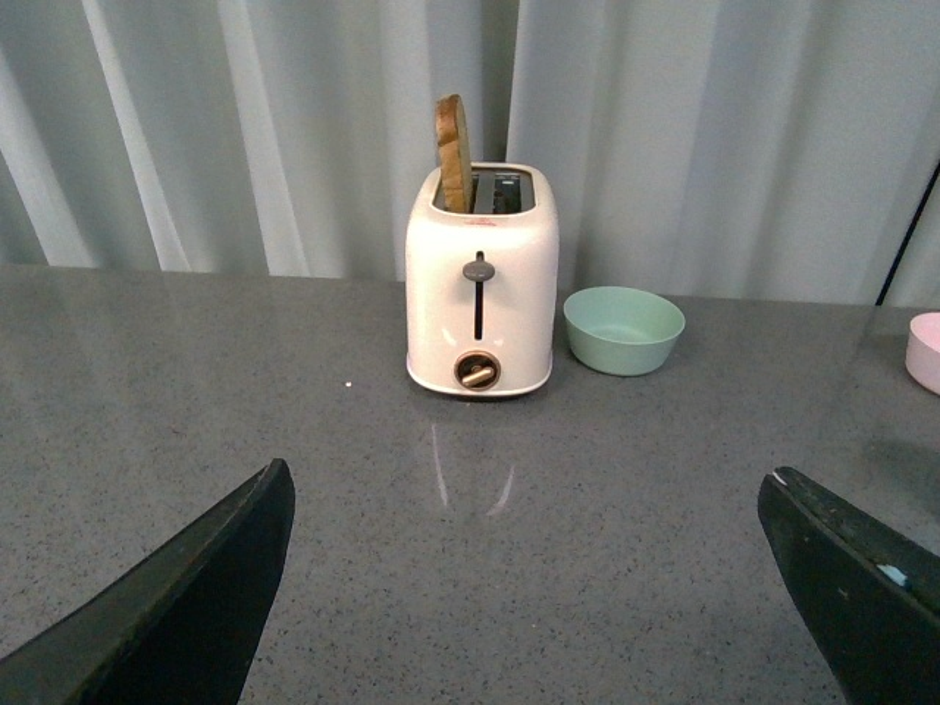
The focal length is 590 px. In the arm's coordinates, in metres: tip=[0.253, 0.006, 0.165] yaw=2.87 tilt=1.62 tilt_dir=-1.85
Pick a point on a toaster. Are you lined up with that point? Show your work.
Toaster: at (481, 268)
Spot straight below the gripper: below the image
Error right in the image ~ 0.005 m
Error up in the image ~ 0.338 m
Image right, in the arm's axes = (cos(yaw), sin(yaw)) = (cos(2.87), sin(2.87)) = (-0.963, 0.268)
Image up, in the arm's axes = (-sin(yaw), cos(yaw)) = (-0.268, -0.963)
Move = error right * image right + error up * image up = 0.005 * (-0.963, 0.268) + 0.338 * (-0.268, -0.963) = (-0.095, -0.324) m
Target = tip + move = (0.253, 0.006) + (-0.095, -0.324) = (0.158, -0.318) m
Distance to move = sqrt((-0.095)**2 + (-0.324)**2) = 0.338 m
Lined up (within 0.02 m)? 0.338 >= 0.02, so no
